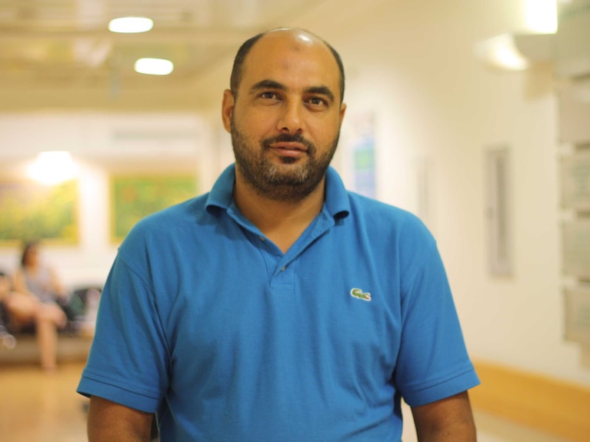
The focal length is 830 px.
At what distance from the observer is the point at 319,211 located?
1.66m

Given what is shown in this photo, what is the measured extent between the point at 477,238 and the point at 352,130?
5.60ft

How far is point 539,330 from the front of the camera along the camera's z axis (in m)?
3.66

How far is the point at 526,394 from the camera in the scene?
11.9 ft

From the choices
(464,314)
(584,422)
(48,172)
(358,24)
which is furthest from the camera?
(48,172)

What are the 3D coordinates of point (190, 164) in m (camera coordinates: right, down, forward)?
(-1.50, -0.82, 11.82)

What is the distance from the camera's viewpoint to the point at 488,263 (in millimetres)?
4065

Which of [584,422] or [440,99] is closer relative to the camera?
[584,422]

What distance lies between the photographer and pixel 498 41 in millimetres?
3473

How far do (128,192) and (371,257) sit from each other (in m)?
10.3

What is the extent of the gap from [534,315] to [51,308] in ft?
24.3

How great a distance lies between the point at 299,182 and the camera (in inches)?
61.3

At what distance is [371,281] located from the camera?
5.08ft

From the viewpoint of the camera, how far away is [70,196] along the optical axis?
1130 centimetres

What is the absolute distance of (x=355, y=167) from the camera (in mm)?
5593

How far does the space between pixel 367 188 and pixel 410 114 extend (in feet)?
2.54

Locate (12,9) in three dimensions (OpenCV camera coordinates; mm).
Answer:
(-1947, -1459, 5678)

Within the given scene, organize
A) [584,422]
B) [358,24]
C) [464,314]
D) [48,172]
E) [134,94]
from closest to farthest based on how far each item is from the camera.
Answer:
[584,422] → [464,314] → [358,24] → [134,94] → [48,172]

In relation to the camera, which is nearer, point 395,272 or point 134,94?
point 395,272

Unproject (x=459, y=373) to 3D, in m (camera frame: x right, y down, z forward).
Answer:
(0.31, 0.29, 1.57)

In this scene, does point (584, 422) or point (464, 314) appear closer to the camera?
point (584, 422)

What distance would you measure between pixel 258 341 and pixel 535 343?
251cm

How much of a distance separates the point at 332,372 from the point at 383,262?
24cm
